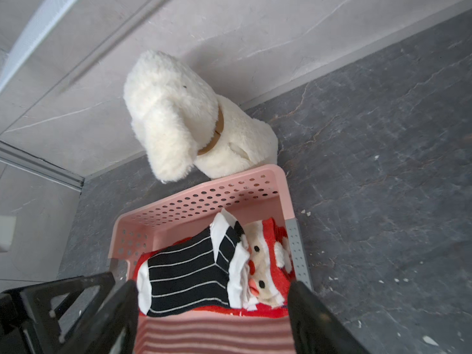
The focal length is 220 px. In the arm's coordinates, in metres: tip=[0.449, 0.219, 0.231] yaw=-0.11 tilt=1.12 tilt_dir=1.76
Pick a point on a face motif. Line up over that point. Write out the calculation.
Face motif: at (266, 267)
Where the gripper would land: (314, 305)
Error right in the picture: about -0.031 m
Error up in the picture: about 0.032 m
Picture right, in the arm's axes = (cos(yaw), sin(yaw)) = (cos(-0.11), sin(-0.11)) = (0.994, -0.110)
Picture up, in the arm's axes = (-sin(yaw), cos(yaw)) = (0.110, 0.994)
Move = error right * picture right + error up * picture up = -0.031 * (0.994, -0.110) + 0.032 * (0.110, 0.994) = (-0.027, 0.035) m
New position = tip + move = (0.449, 0.219) + (-0.027, 0.035) = (0.422, 0.254) m
Distance to move = sqrt((-0.027)^2 + 0.035^2) = 0.044 m
Already lined up (within 0.02 m)? 0.044 >= 0.02, so no
